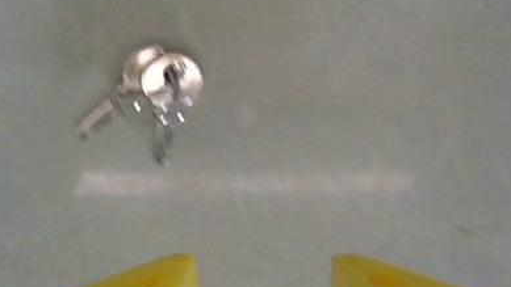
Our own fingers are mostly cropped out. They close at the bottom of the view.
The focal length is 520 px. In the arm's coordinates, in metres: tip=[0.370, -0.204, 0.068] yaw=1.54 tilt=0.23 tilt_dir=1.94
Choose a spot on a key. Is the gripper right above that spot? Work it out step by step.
Key: pixel (156, 85)
Where the gripper would land: (226, 161)
Gap right in the picture ≈ -0.016 m
Gap up in the picture ≈ 0.023 m
Picture right, in the arm's axes = (cos(yaw), sin(yaw)) = (cos(1.54), sin(1.54)) = (0.031, 1.000)
Picture up, in the arm's axes = (-sin(yaw), cos(yaw)) = (-1.000, 0.031)
Move = gap right × picture right + gap up × picture up = -0.016 × (0.031, 1.000) + 0.023 × (-1.000, 0.031) = (-0.023, -0.015) m
New position = tip + move = (0.370, -0.204) + (-0.023, -0.015) = (0.347, -0.219) m
Length of the move = √((-0.023)² + (-0.015)²) = 0.027 m
Lined up (within 0.02 m)? 0.027 ≥ 0.02, so no
